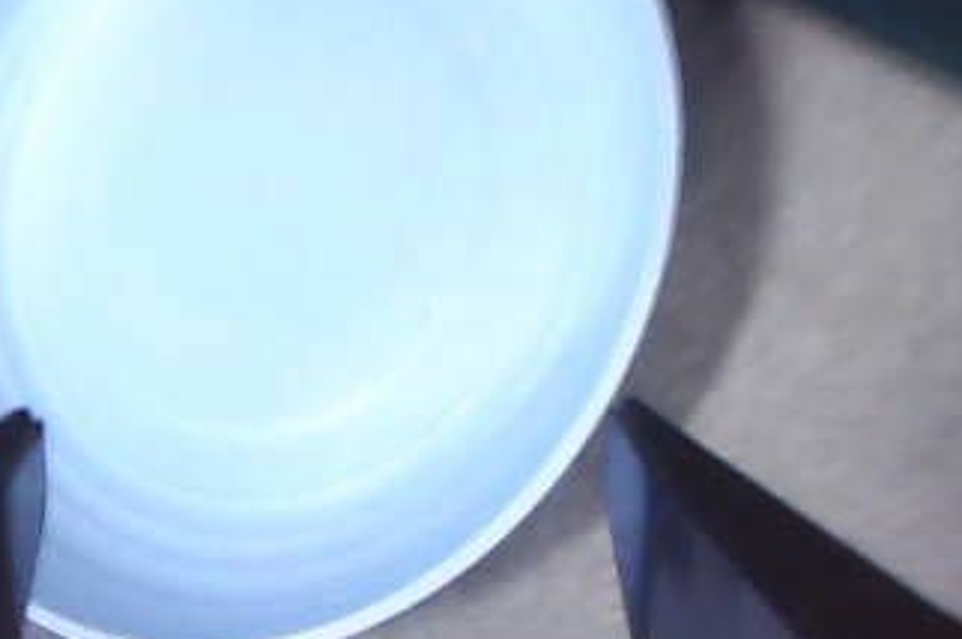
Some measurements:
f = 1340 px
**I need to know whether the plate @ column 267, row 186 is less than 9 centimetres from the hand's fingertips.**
No.

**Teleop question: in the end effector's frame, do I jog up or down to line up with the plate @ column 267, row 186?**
Down.

